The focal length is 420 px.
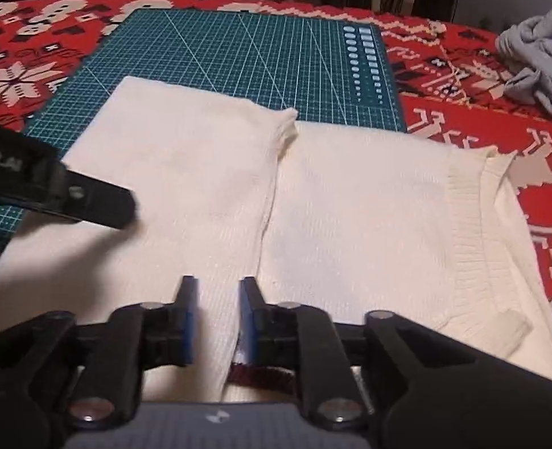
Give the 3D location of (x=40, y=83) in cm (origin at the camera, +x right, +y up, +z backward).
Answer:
(-22.3, 13.3, -34.3)

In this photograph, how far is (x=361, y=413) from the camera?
5.7 centimetres

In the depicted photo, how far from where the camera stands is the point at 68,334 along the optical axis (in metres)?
0.08

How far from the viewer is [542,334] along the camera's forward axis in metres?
0.18

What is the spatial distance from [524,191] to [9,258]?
33.9cm

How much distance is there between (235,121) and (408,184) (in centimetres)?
11.3

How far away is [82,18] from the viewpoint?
45.2cm

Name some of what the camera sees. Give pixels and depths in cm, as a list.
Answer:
- green cutting mat [261,53]: 38.9 cm
- cream knitted sweater [346,208]: 23.4 cm

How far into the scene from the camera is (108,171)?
0.22 meters

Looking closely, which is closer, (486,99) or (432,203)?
(432,203)

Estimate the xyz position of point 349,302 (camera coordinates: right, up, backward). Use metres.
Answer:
(0.035, -0.037, -0.196)

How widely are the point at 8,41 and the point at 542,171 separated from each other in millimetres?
586

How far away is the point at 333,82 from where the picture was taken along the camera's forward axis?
1.171ft

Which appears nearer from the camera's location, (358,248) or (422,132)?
(358,248)

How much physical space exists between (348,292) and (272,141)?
10.2 centimetres

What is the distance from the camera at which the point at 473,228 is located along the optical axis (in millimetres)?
230

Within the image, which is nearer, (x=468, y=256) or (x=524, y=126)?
(x=468, y=256)

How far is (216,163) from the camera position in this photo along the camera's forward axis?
235mm
